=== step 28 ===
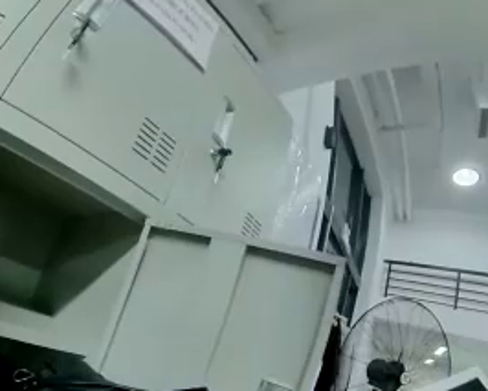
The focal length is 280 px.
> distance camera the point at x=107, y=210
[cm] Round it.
47 centimeters
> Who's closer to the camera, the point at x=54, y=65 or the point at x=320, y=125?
the point at x=54, y=65
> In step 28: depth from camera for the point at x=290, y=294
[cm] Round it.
31 centimeters
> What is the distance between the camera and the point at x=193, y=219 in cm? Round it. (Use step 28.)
45 centimeters
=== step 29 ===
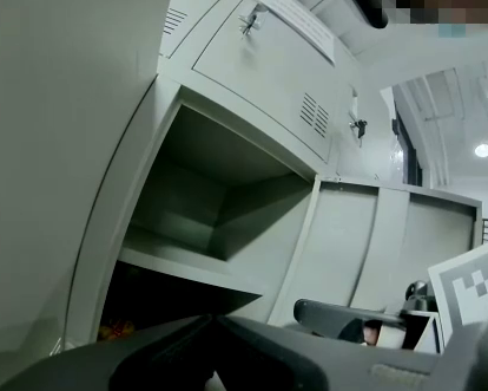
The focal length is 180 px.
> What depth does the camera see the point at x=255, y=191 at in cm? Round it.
49 centimeters
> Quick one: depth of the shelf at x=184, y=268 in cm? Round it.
23 centimeters
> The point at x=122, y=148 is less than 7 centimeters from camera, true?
no
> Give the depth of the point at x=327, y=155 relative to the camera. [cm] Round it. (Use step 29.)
32 centimeters
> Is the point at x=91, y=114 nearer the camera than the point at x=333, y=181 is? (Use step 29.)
yes
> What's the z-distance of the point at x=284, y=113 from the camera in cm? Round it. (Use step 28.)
79 centimeters
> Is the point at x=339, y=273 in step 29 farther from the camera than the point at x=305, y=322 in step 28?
no
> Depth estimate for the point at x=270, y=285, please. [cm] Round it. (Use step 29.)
30 centimeters
